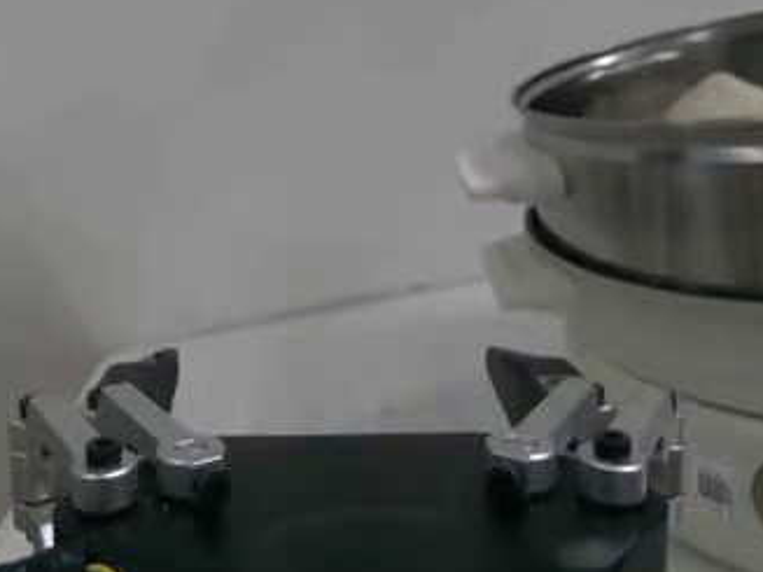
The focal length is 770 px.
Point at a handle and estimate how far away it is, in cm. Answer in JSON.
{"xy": [507, 171], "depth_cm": 38.5}
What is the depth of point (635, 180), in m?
0.325
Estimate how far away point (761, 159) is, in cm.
28.3
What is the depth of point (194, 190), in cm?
74.1
